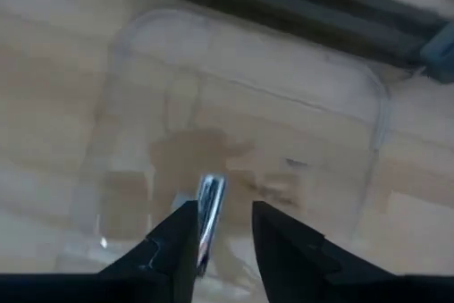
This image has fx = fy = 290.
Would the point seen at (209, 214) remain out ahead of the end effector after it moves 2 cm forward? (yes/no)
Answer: Yes
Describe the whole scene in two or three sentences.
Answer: A slim, shiny silver object stands out near two black gripper fingers at the bottom of the view. Beyond them is a clear container with rounded corners, resting on a pale, wood-like surface. A dark bar runs across the upper right, and the image is somewhat blurry.
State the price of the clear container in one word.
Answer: Unknown
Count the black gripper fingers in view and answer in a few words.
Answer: Two gripper fingers
